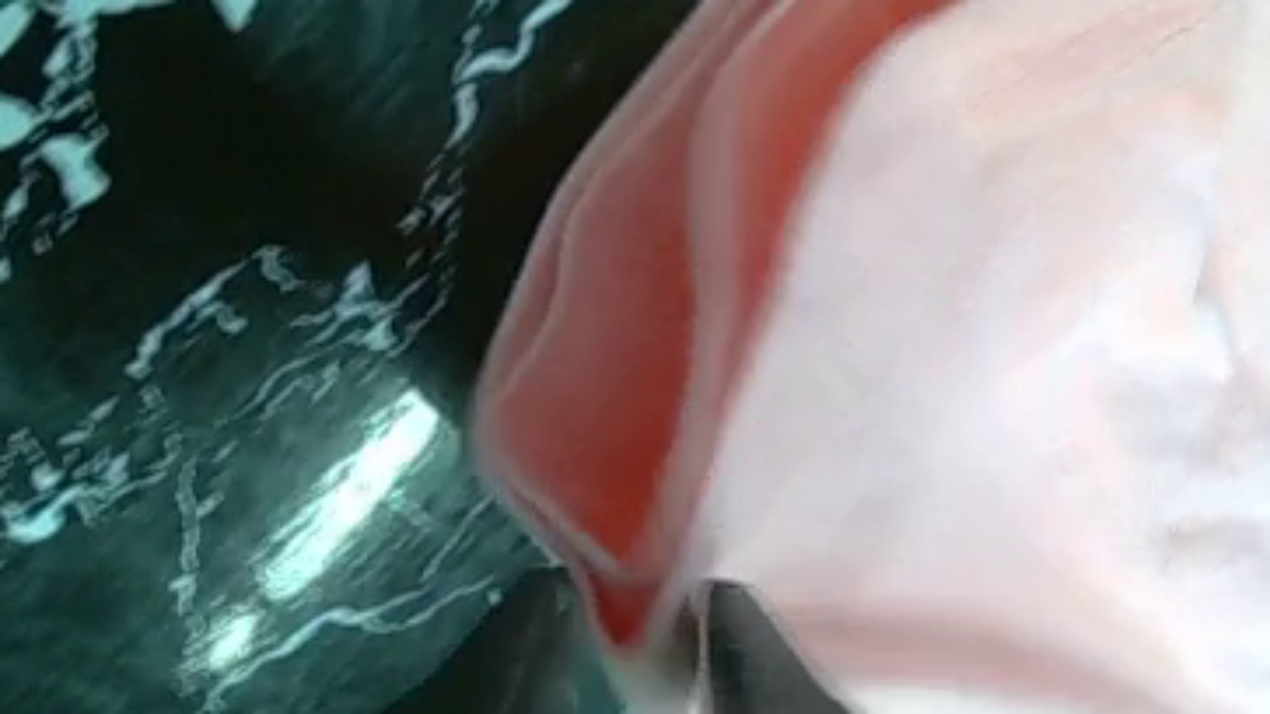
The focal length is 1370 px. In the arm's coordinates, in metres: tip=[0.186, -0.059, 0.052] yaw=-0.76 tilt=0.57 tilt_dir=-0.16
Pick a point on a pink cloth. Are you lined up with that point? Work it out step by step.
Pink cloth: at (1170, 260)
Spot straight below the gripper: (505, 451)
Error right in the picture ≈ 0.120 m
Error up in the picture ≈ 0.002 m
Picture right, in the arm's axes = (cos(yaw), sin(yaw)) = (cos(-0.76), sin(-0.76)) = (0.725, -0.689)
Picture up, in the arm's axes = (-sin(yaw), cos(yaw)) = (0.689, 0.725)
Move = error right * picture right + error up * picture up = 0.120 * (0.725, -0.689) + 0.002 * (0.689, 0.725) = (0.088, -0.081) m
Target = tip + move = (0.186, -0.059) + (0.088, -0.081) = (0.274, -0.140) m
Distance to move = sqrt(0.088^2 + (-0.081)^2) = 0.120 m
Lined up (within 0.02 m)? 0.120 >= 0.02, so no
